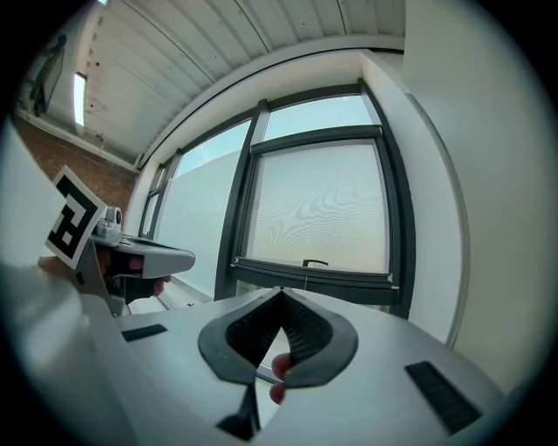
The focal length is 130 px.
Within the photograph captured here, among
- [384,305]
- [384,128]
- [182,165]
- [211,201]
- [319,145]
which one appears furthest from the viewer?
[182,165]

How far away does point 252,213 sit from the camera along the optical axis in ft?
2.747

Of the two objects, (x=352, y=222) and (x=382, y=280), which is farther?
(x=352, y=222)

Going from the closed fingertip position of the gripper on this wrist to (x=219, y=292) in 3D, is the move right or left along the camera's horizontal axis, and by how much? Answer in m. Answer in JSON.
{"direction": "left", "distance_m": 0.357}

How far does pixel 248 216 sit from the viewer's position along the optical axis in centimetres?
81.7

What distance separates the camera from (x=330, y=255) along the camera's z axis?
61.1 centimetres

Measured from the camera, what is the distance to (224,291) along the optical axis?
2.244 ft

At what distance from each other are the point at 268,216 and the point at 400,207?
2.241ft

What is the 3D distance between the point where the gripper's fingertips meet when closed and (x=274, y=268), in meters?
0.571

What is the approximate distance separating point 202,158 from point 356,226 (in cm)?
169.6

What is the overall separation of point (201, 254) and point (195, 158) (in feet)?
4.335

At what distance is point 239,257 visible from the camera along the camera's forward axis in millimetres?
742

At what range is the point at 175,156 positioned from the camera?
167.3 cm

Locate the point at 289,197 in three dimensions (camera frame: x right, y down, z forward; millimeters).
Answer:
(51, -157, 768)

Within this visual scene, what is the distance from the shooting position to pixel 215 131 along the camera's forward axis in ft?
4.453

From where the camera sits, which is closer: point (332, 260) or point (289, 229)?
point (332, 260)

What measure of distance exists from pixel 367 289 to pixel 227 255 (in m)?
0.720

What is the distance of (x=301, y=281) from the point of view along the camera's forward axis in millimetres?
567

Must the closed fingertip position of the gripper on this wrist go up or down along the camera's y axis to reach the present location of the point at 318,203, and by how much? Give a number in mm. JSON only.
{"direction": "up", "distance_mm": 164}

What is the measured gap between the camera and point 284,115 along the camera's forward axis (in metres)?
0.988

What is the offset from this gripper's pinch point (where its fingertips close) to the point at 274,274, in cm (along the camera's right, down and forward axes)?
(-2.7, 19.7, 51.2)

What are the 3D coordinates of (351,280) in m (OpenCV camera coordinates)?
(0.298, 0.238, 0.493)

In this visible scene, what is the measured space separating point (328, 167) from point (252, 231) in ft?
1.973

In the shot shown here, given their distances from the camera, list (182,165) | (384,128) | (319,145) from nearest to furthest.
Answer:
(384,128) → (319,145) → (182,165)

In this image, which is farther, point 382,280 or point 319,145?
point 319,145

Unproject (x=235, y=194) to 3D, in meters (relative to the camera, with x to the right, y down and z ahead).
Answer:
(-0.283, -0.182, 0.788)

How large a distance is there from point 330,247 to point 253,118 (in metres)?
1.203
